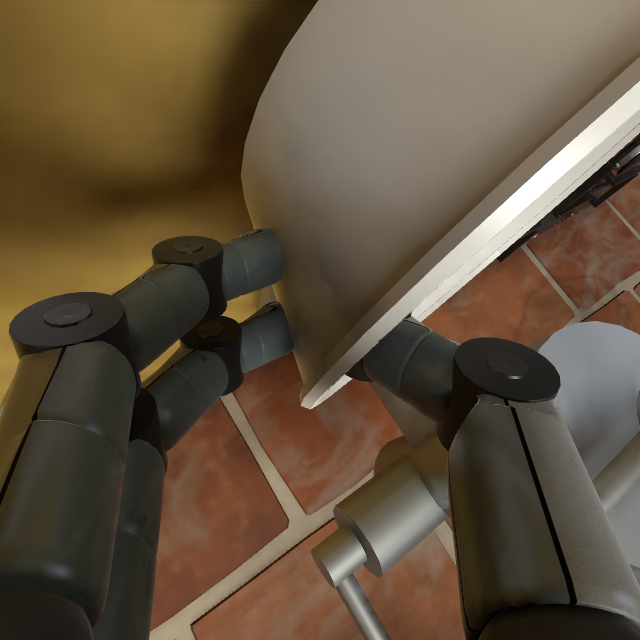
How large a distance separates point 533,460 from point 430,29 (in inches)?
3.04

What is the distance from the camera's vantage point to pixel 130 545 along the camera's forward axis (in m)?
0.067

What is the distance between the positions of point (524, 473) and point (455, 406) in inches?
0.96

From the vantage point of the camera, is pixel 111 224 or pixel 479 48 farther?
pixel 111 224

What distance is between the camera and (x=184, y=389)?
97mm

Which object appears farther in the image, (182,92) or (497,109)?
(182,92)

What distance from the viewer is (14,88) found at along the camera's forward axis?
0.379 ft

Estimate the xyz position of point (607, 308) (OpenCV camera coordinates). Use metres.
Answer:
(0.521, -0.021, 0.785)

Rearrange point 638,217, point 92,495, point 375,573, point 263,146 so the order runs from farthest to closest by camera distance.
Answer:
1. point 638,217
2. point 375,573
3. point 263,146
4. point 92,495

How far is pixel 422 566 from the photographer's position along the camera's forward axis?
527mm

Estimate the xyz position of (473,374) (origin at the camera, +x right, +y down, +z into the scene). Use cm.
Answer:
(2.9, 1.0, 8.2)

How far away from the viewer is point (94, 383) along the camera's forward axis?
0.062 meters

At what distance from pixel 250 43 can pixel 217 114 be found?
0.028 m

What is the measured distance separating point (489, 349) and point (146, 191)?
0.489 ft

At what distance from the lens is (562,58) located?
67 mm

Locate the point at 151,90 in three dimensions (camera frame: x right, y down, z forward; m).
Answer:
(-0.054, -0.073, 0.139)

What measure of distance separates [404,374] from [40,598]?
0.232 ft

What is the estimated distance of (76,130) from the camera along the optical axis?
136 millimetres

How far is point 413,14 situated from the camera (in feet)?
0.274

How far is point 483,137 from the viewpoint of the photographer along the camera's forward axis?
70mm

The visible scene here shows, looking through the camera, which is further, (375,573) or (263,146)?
(375,573)

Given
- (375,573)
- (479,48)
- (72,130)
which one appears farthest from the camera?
(375,573)

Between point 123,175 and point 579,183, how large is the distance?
0.635 ft
